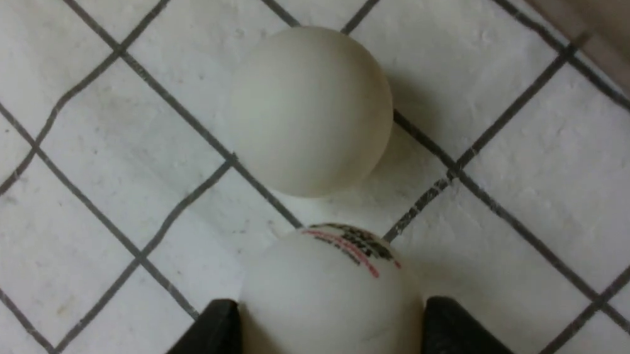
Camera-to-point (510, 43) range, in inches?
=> 5.9
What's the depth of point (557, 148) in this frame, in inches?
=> 5.8
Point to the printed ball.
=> (330, 322)
